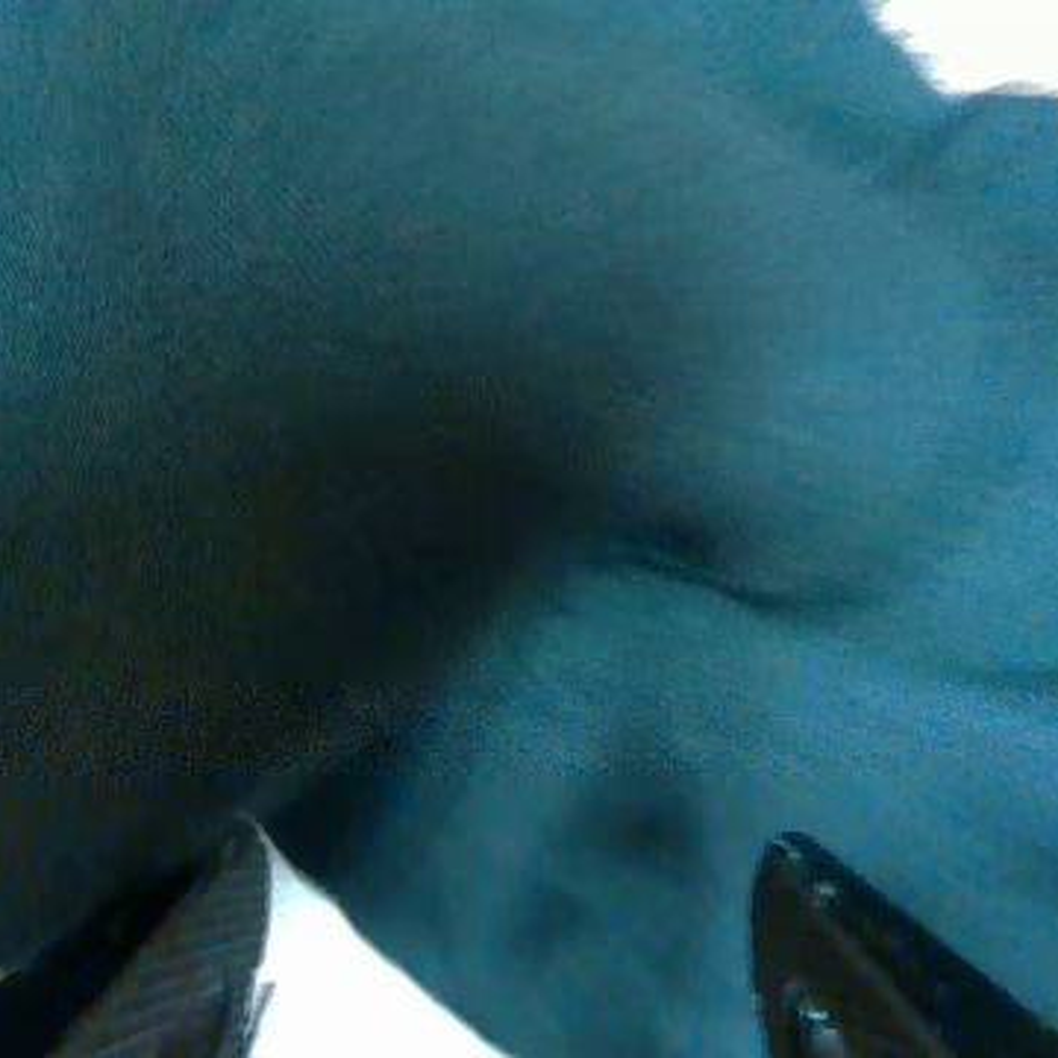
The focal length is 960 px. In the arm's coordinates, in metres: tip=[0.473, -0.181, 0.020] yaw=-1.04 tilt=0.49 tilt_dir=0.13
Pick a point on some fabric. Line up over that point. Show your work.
Fabric: pixel (595, 398)
Spot straight below the gripper: (465, 794)
Gap right in the image ~ 0.016 m
Gap up in the image ~ 0.051 m
Image right, in the arm's axes = (cos(yaw), sin(yaw)) = (cos(-1.04), sin(-1.04)) = (0.506, -0.862)
Image up, in the arm's axes = (-sin(yaw), cos(yaw)) = (0.862, 0.506)
Move = gap right * image right + gap up * image up = 0.016 * (0.506, -0.862) + 0.051 * (0.862, 0.506) = (0.052, 0.012) m
New position = tip + move = (0.473, -0.181) + (0.052, 0.012) = (0.525, -0.169) m
Length of the move = sqrt(0.052**2 + 0.012**2) = 0.053 m
Lined up to begin with (within 0.02 m)? 0.053 >= 0.02, so no
